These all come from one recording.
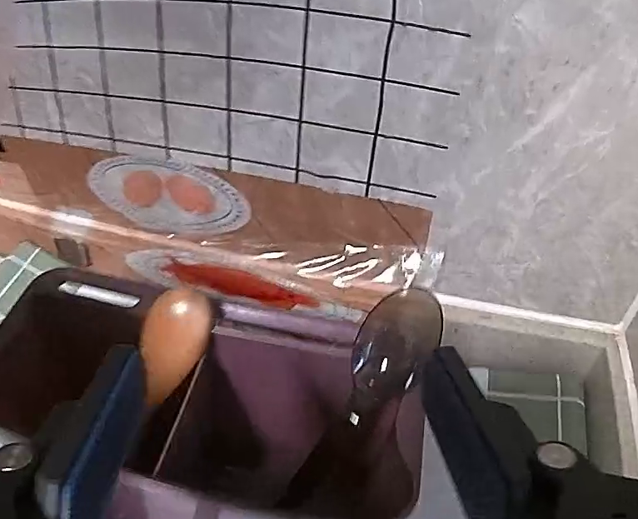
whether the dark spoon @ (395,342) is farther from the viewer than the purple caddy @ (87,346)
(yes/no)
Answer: No
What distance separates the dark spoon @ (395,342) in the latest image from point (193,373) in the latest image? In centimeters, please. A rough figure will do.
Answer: Approx. 9 cm
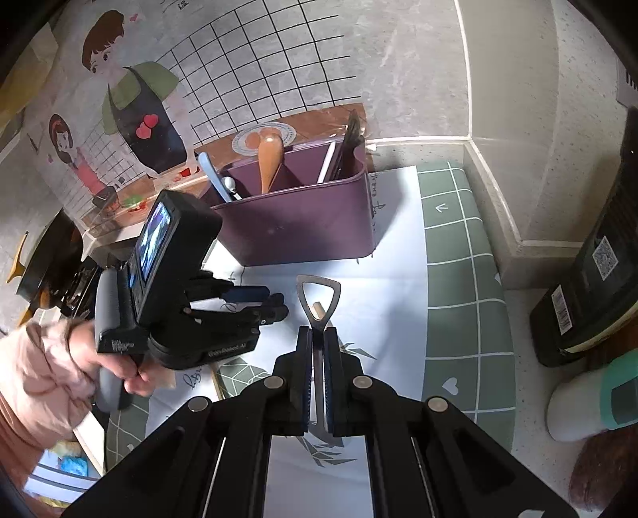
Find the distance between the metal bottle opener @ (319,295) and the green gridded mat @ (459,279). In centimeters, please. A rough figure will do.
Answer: Approx. 14 cm
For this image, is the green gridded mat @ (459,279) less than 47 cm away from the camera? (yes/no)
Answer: Yes
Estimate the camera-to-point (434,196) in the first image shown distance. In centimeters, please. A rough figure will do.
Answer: Approx. 28 cm
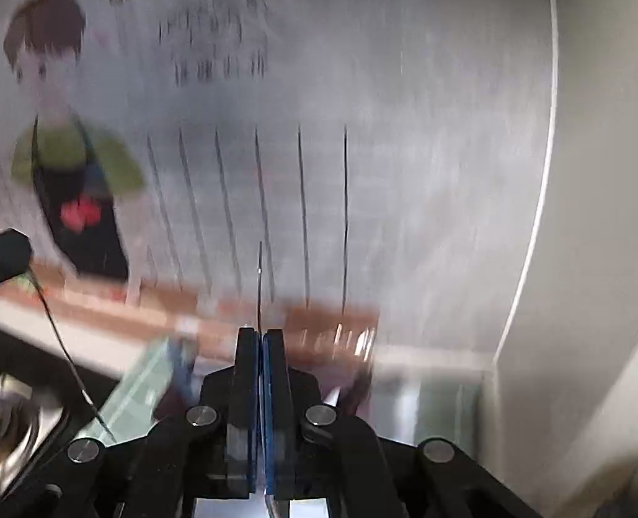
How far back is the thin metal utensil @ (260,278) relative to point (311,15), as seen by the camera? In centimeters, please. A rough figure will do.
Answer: Approx. 16 cm
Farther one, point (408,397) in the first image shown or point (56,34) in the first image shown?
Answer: Point (56,34) in the first image shown
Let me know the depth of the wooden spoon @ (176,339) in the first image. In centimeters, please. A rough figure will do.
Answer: Approx. 21 cm
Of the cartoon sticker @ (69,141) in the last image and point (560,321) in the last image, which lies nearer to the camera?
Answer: Point (560,321) in the last image
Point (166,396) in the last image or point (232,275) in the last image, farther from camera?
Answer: Point (232,275) in the last image
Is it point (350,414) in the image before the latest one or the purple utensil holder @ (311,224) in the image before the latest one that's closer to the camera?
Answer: Point (350,414) in the image before the latest one
